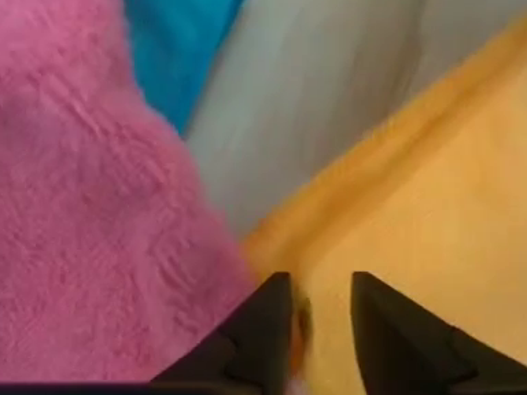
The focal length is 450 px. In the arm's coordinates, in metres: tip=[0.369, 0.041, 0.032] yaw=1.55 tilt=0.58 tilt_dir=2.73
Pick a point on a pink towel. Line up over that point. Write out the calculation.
Pink towel: at (2, 224)
Where the gripper would land: (308, 289)
Offset right in the picture ~ -0.076 m
Offset up in the picture ~ 0.015 m
Picture right, in the arm's axes = (cos(yaw), sin(yaw)) = (cos(1.55), sin(1.55)) = (0.021, 1.000)
Picture up, in the arm's axes = (-sin(yaw), cos(yaw)) = (-1.000, 0.021)
Move = offset right * picture right + offset up * picture up = -0.076 * (0.021, 1.000) + 0.015 * (-1.000, 0.021) = (-0.017, -0.076) m
Target = tip + move = (0.369, 0.041) + (-0.017, -0.076) = (0.352, -0.035) m
Distance to move = sqrt((-0.017)**2 + (-0.076)**2) = 0.078 m
Lined up to begin with (within 0.02 m)? 0.078 >= 0.02, so no
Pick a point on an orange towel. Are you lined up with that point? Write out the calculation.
Orange towel: at (508, 224)
Where the gripper would land: (308, 289)
Offset right in the picture ~ 0.071 m
Offset up in the picture ~ 0.021 m
Picture right, in the arm's axes = (cos(yaw), sin(yaw)) = (cos(1.55), sin(1.55)) = (0.021, 1.000)
Picture up, in the arm's axes = (-sin(yaw), cos(yaw)) = (-1.000, 0.021)
Move = offset right * picture right + offset up * picture up = 0.071 * (0.021, 1.000) + 0.021 * (-1.000, 0.021) = (-0.020, 0.071) m
Target = tip + move = (0.369, 0.041) + (-0.020, 0.071) = (0.349, 0.112) m
Distance to move = sqrt((-0.020)**2 + 0.071**2) = 0.074 m
Lined up (within 0.02 m)? 0.074 >= 0.02, so no
